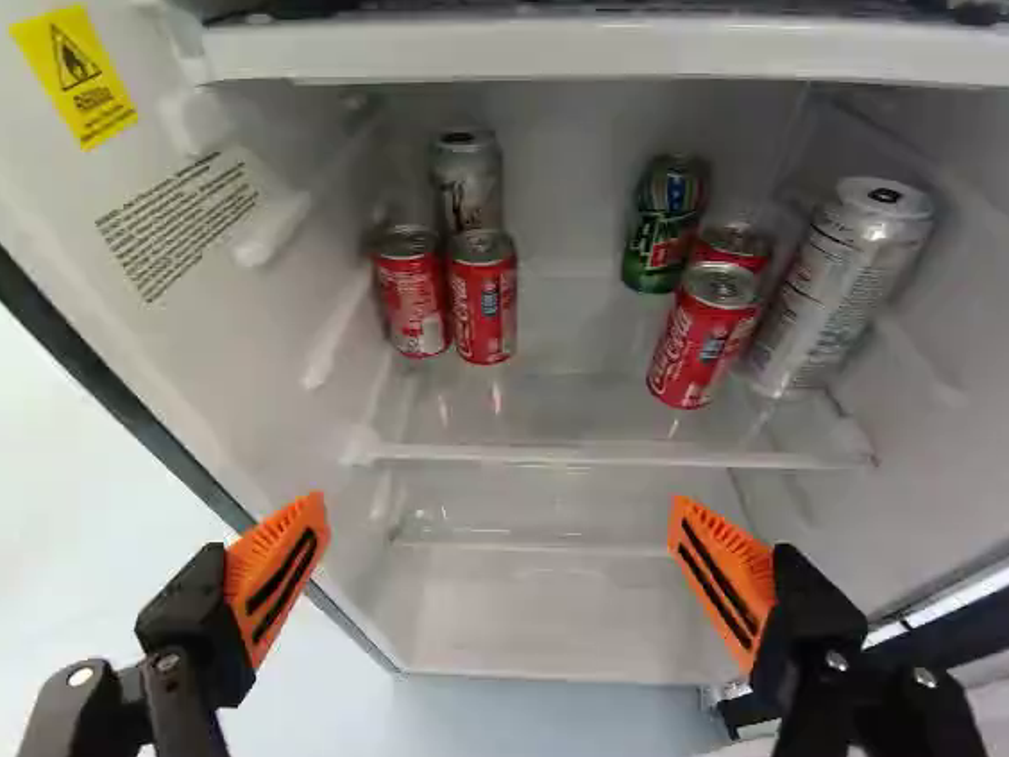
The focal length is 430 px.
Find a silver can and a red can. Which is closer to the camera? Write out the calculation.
Silver can: pixel (868, 233), depth ≈ 25.0 cm
Red can: pixel (709, 324), depth ≈ 28.5 cm
Comparison: 25.0 < 28.5
Answer: silver can
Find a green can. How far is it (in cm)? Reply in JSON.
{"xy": [669, 199], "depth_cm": 38.2}
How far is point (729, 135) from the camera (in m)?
0.393
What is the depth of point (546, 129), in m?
0.399
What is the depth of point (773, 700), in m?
0.113
